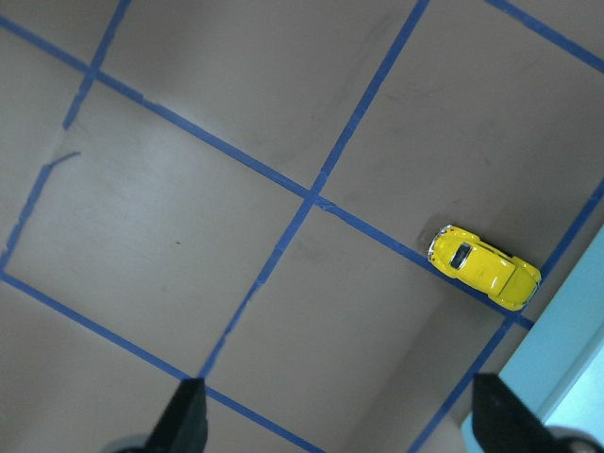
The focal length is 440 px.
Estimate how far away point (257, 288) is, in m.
0.46
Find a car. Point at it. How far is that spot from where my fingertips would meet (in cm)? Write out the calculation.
Where the fingertips would meet: pixel (337, 387), depth: about 16.0 cm
Car: pixel (502, 276), depth: about 40.3 cm
Forward = object depth - fingertip depth = 40.3 - 16.0 = 24.3 cm
Right of the fingertips: about 16.9 cm
Down from the fingertips: about -1.1 cm
Distance = sqrt(forward^2 + right^2 + down^2) = sqrt(24.3^2 + 16.9^2 + (-1.1)^2) = 29.6 cm
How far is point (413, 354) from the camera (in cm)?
46.1
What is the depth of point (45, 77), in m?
0.43
